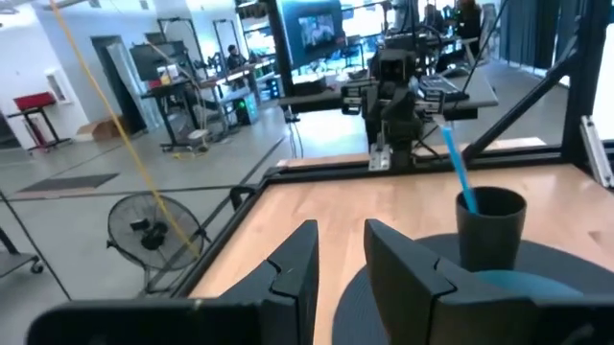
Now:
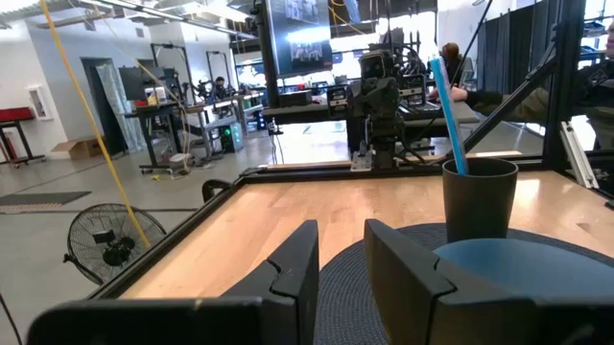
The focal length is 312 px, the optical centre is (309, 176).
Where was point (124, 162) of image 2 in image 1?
[144, 141]
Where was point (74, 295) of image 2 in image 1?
[121, 277]
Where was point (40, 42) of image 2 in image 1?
[49, 25]
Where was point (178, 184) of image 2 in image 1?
[199, 161]
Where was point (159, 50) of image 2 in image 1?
[167, 25]
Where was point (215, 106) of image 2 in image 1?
[227, 80]
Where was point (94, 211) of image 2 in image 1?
[128, 201]
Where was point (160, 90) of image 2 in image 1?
[172, 68]
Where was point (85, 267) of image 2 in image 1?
[127, 252]
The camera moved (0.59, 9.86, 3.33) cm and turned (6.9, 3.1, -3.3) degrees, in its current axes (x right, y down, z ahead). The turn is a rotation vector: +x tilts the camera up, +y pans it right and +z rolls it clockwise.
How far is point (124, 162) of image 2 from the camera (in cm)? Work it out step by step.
Match in image 1: (144, 141)
Lens distortion: small
With the camera's turn undone = (144, 141) rotated by (-6.9, -3.1, 3.3) degrees = (124, 168)
Parallax in y = 168 - 162 = 6 px, too small to triangulate
Estimated depth ≈ 538.7 cm
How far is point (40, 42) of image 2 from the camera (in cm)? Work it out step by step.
Match in image 1: (49, 25)
Lens distortion: small
With the camera's turn undone = (49, 25) rotated by (-6.9, -3.1, 3.3) degrees = (42, 49)
Parallax in y = 49 - 42 = 7 px, too small to triangulate
Estimated depth ≈ 539.4 cm
